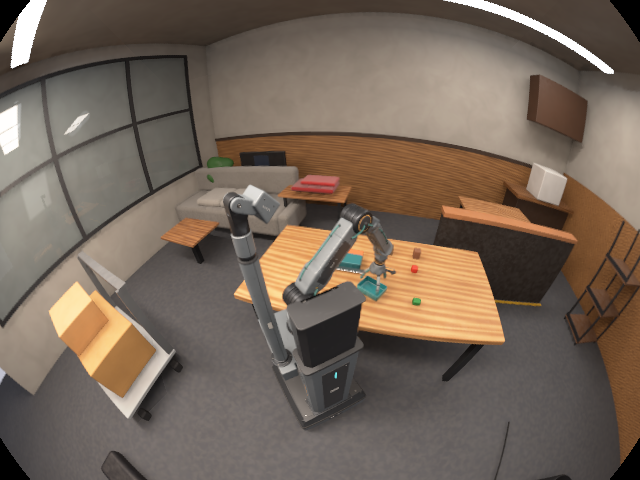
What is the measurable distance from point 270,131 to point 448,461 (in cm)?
457.0

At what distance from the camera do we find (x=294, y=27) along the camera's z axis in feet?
7.601

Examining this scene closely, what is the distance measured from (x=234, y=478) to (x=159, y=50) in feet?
16.134

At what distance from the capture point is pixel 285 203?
2.838 metres

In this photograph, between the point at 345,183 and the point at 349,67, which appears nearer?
the point at 349,67

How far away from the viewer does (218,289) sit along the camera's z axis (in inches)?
91.55

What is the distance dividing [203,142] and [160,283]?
2.605 meters

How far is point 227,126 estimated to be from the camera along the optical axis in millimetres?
3583

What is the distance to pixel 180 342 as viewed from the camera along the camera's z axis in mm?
1725

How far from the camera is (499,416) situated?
97.6cm

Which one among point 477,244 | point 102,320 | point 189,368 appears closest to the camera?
point 102,320

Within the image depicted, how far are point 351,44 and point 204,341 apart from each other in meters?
4.012

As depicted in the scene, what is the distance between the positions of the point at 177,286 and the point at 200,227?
0.785m

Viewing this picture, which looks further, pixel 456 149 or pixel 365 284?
pixel 456 149

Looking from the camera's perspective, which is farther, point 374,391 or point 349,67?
point 349,67

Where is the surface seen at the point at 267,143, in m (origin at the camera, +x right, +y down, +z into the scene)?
(-0.900, -1.655, 3.577)

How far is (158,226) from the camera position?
2918 mm

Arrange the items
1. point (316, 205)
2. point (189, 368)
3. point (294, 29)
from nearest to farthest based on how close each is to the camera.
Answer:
point (189, 368) → point (294, 29) → point (316, 205)

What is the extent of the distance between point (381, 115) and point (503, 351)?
10.683ft

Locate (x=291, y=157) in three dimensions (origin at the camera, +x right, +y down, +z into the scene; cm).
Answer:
(-47.8, -138.3, 361.0)

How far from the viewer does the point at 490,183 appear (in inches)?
109.25

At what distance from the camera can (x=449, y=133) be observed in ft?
8.656

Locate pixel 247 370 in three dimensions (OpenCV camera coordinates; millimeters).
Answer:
(-588, 1058, 1564)
